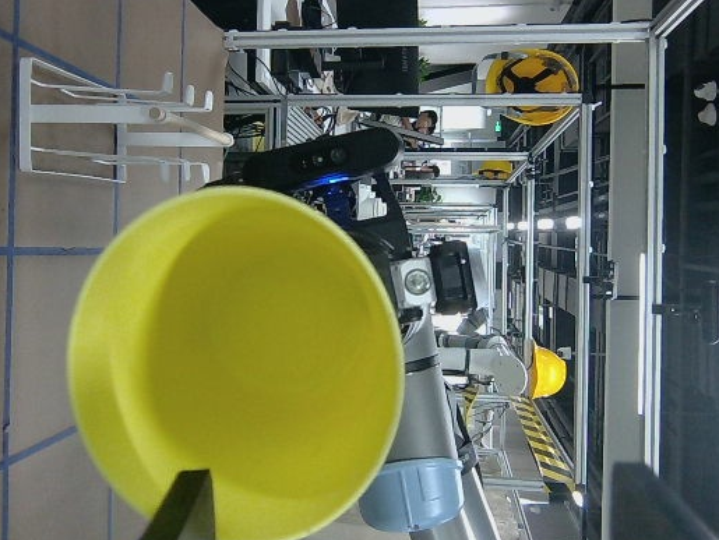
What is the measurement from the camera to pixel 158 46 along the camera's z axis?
108.5 centimetres

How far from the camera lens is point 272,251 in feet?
0.593

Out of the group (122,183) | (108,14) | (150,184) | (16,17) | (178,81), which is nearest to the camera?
(16,17)

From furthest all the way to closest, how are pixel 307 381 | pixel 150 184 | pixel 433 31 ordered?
pixel 433 31
pixel 150 184
pixel 307 381

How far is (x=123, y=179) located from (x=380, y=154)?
0.753 m

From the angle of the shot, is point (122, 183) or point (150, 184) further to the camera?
point (150, 184)

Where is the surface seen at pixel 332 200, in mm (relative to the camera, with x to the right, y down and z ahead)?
(-14, -37, 345)

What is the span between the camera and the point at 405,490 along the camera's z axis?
1.382ft

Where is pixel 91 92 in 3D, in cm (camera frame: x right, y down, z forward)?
(-36.9, -24.4, 88.2)

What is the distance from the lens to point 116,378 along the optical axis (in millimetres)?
152

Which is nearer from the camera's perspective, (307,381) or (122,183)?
(307,381)

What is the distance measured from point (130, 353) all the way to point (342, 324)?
57mm

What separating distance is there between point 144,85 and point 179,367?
97.6cm

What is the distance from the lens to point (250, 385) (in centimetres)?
18.6

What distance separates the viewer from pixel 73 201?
33.66 inches

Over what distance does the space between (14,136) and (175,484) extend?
71.7 cm

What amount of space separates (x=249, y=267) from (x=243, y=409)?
0.040 m

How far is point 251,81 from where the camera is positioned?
2027mm

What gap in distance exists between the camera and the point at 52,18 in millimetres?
787

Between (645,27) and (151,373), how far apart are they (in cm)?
143.5

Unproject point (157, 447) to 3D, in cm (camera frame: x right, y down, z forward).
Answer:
(-4.9, 4.3, 15.9)

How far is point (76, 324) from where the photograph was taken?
5.38 inches

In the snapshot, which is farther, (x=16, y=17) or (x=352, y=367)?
(x=16, y=17)
